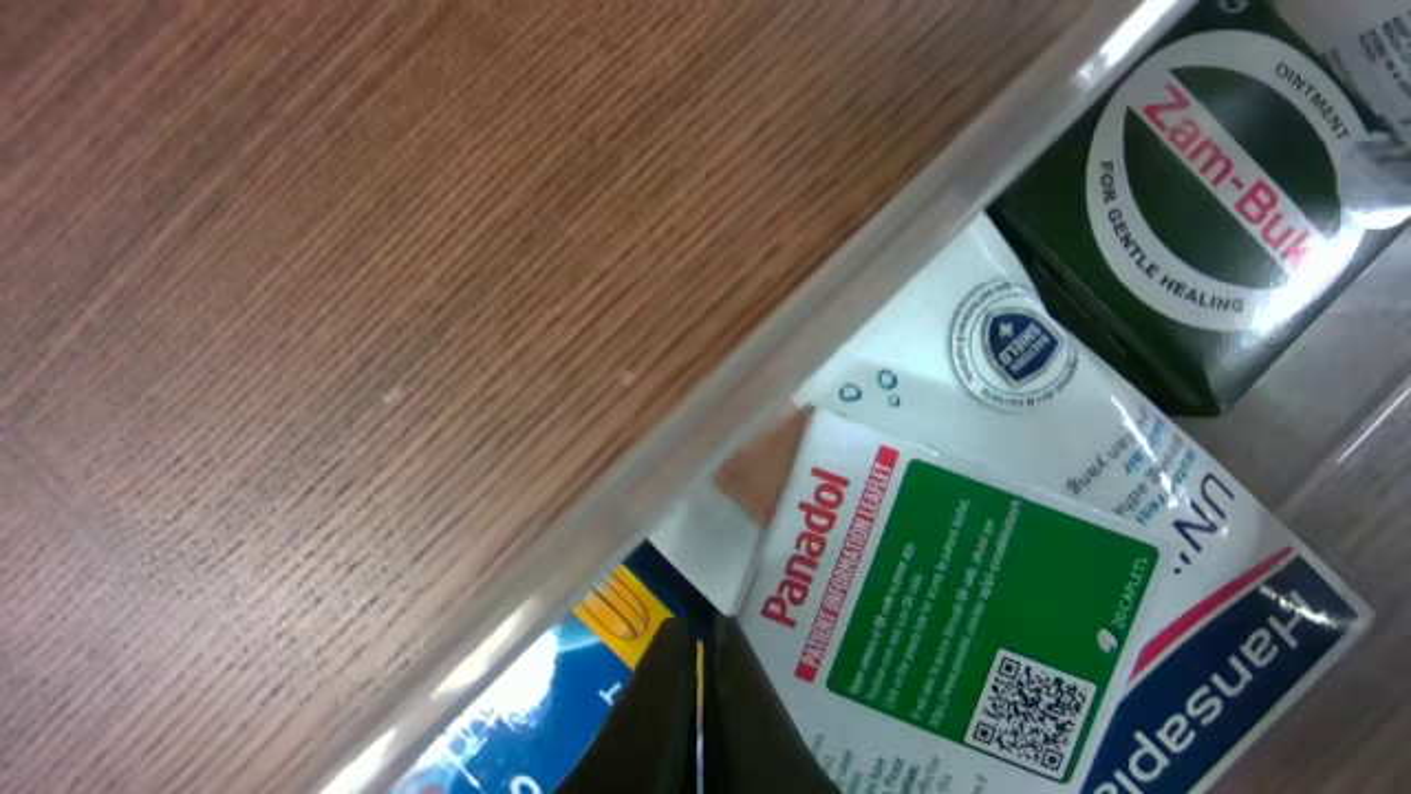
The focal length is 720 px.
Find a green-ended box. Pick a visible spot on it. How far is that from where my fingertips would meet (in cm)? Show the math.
Where the fingertips would meet: pixel (700, 652), depth ~ 9.5 cm
Green-ended box: pixel (1187, 223), depth ~ 13.0 cm
Forward = object depth - fingertip depth = 13.0 - 9.5 = 3.5 cm
Right of the fingertips ~ 8.9 cm
Down from the fingertips ~ -6.6 cm
Total distance = sqrt(forward**2 + right**2 + down**2) = sqrt(3.5**2 + 8.9**2 + (-6.6)**2) = 11.6 cm
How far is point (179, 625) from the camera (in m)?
0.153
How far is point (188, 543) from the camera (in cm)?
15.3
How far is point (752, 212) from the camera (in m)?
0.156
